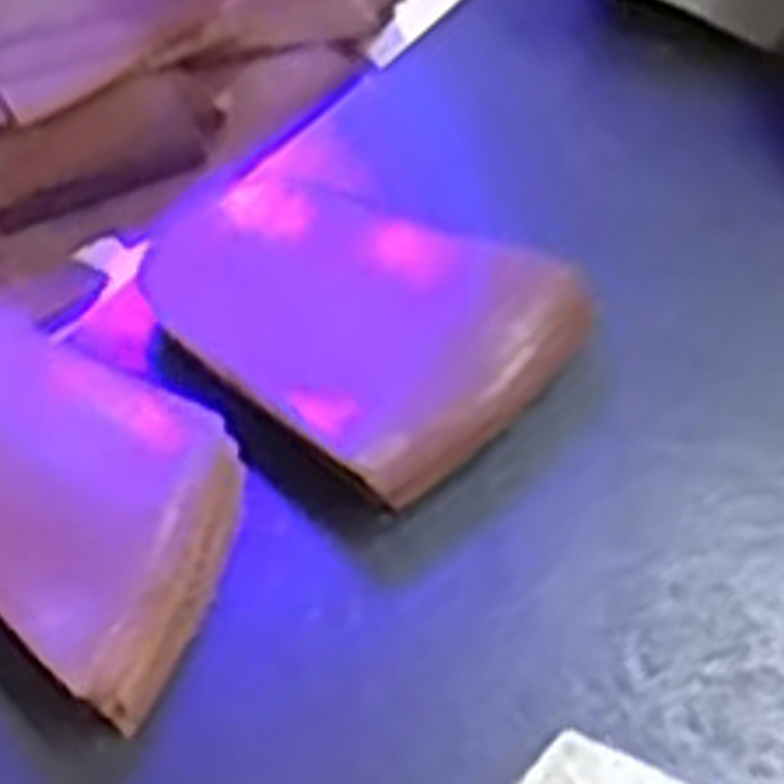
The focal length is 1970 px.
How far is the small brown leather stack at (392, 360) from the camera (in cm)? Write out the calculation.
Endpoints: (216, 191), (515, 420)
Actual span ≈ 7.9 cm
Span in the image = √((515 − 216)² + (420 − 191)²) = 377 px
Depth = focal length × actual span / span in the image = 1970 × 7.9 / 377 = 41.3 cm
